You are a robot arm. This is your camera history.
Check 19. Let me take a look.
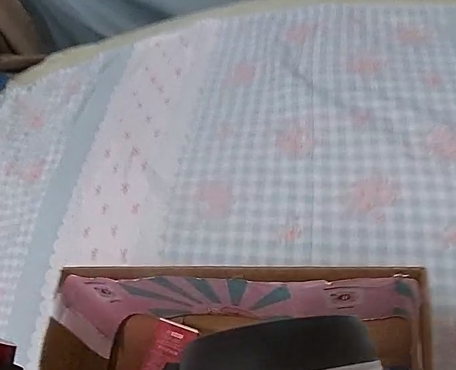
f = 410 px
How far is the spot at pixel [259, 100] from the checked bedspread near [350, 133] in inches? 5.0
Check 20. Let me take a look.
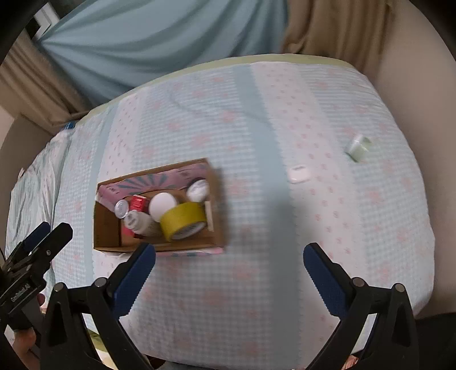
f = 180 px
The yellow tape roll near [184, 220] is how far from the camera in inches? 12.3
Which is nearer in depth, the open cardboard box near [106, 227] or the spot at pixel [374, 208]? spot at pixel [374, 208]
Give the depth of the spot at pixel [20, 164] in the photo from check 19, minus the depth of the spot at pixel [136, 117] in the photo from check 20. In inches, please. 4.0
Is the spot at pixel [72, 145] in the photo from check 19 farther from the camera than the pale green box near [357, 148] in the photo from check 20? yes
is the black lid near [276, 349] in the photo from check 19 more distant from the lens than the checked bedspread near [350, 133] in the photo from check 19 no
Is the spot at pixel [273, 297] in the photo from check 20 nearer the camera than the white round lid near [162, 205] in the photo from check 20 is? yes
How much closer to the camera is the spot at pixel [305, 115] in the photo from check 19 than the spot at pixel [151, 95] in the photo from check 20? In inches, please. 3.4
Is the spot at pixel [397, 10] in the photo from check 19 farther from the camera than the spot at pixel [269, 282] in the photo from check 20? yes
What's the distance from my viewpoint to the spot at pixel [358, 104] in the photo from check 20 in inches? 15.5
